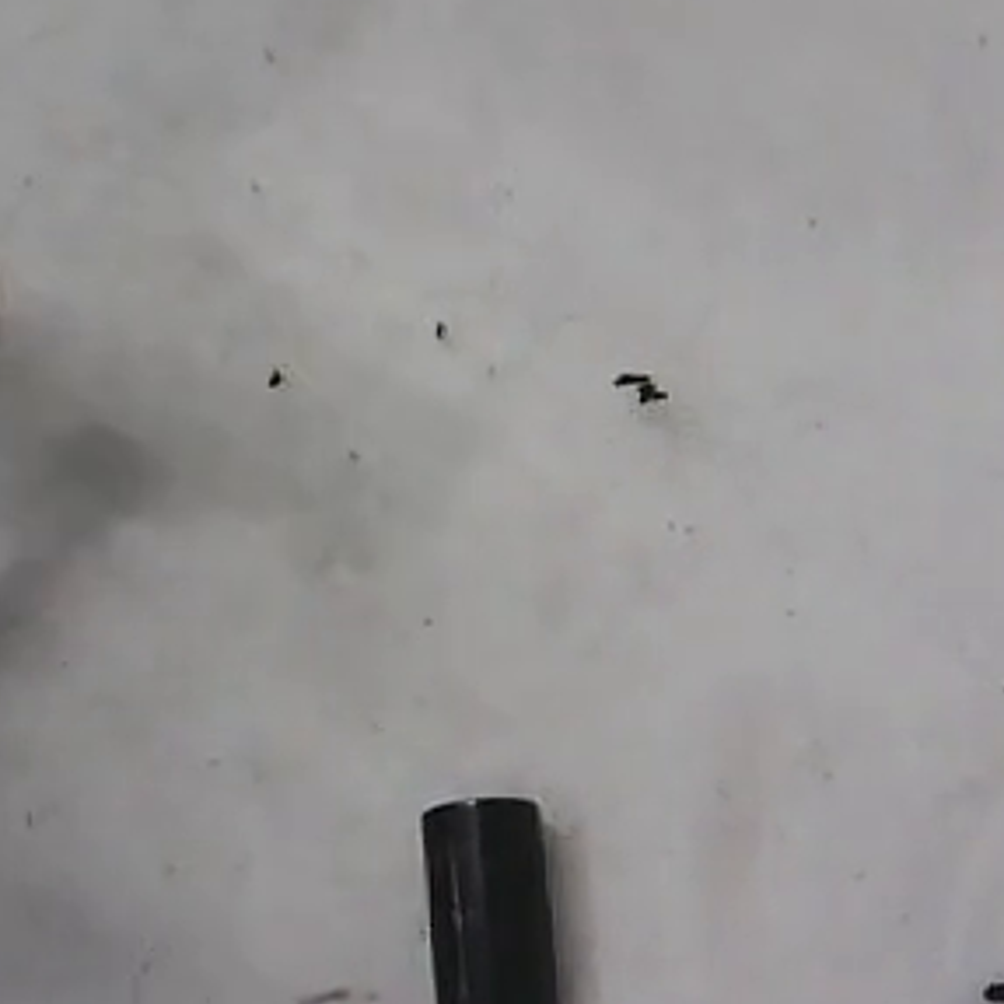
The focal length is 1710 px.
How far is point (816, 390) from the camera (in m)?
0.272
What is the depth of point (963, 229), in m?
0.273
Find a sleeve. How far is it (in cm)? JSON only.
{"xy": [488, 925], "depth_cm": 24.7}
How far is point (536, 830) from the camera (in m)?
0.255
